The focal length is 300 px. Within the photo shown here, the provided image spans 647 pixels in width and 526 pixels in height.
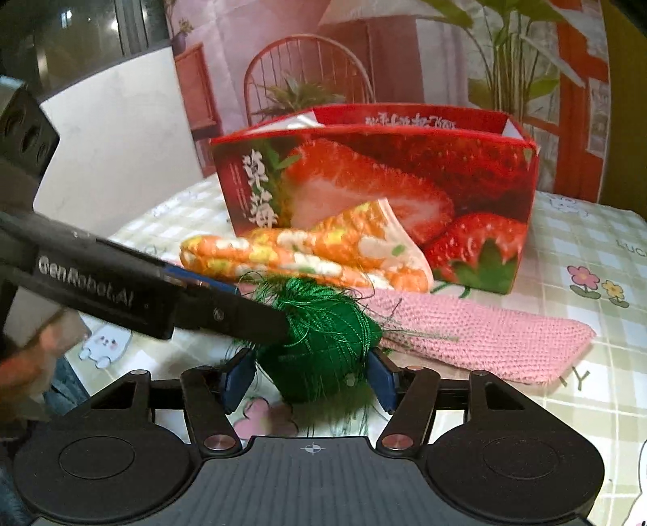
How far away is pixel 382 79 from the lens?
0.527 m

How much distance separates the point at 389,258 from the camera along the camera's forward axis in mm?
233

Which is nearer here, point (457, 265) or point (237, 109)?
point (457, 265)

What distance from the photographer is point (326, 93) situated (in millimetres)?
621

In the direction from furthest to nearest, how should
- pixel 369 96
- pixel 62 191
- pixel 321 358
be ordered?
pixel 62 191 > pixel 369 96 > pixel 321 358

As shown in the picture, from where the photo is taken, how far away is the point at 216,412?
68 millimetres

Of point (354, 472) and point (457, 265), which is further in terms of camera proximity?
point (457, 265)

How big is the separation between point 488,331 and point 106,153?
132.3 centimetres

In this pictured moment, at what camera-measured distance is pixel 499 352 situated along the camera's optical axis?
160 mm

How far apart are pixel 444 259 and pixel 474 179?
7.4 cm

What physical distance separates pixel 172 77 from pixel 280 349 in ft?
4.213

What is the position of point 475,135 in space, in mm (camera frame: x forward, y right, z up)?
(162, 109, 98)

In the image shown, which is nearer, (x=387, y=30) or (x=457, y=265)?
(x=457, y=265)

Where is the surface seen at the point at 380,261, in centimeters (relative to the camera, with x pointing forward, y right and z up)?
(23.5, 5.5, 1.7)

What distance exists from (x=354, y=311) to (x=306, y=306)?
0.024 meters

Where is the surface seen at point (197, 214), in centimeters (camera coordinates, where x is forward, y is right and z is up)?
(47.4, -19.0, 11.4)

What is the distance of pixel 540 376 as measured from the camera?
5.68 inches

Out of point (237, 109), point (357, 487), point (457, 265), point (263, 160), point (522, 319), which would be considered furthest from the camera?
point (237, 109)

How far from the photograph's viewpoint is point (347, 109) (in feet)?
1.336

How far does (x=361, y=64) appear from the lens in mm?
526

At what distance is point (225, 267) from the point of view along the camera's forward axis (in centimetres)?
20.9

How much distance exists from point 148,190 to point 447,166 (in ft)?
4.021

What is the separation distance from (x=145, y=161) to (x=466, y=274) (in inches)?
48.75
